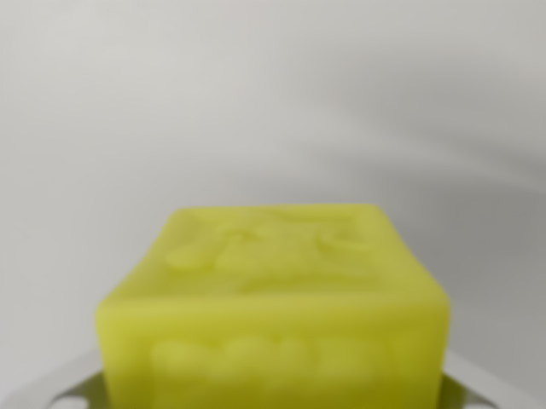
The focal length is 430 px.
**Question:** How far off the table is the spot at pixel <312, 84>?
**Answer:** Its height is 0.0 cm.

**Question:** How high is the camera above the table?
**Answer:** It's 26.6 cm up.

